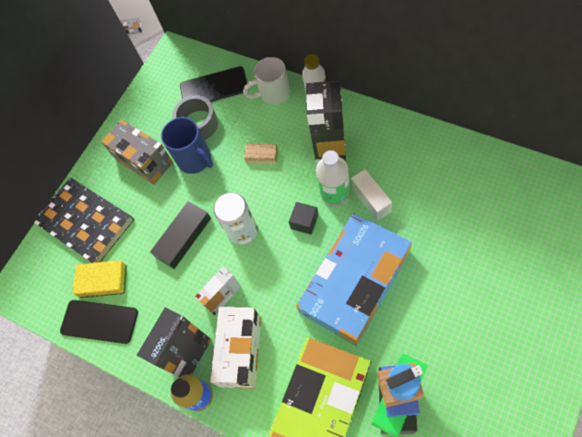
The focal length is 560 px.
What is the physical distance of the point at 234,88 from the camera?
1.341 m

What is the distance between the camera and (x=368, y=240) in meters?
1.093

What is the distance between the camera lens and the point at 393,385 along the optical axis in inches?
29.40

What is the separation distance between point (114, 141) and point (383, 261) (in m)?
0.631

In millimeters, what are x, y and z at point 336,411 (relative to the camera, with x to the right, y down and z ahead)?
(81, 344, 1002)

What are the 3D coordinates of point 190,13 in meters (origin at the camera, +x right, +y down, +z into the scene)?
(-0.235, -0.479, 1.334)

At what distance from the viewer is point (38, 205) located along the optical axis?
5.031 feet

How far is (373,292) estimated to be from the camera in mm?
1050

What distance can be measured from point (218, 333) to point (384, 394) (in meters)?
0.358

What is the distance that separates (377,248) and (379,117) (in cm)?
33.7

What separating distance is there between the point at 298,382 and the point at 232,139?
564 millimetres

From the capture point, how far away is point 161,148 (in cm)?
122.5

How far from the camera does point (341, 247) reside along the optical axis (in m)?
1.094

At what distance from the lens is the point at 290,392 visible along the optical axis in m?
1.026

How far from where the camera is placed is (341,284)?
106.4 cm

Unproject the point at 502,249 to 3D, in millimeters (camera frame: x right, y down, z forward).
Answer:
(417, 62, 1106)

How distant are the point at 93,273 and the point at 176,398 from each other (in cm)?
34.6
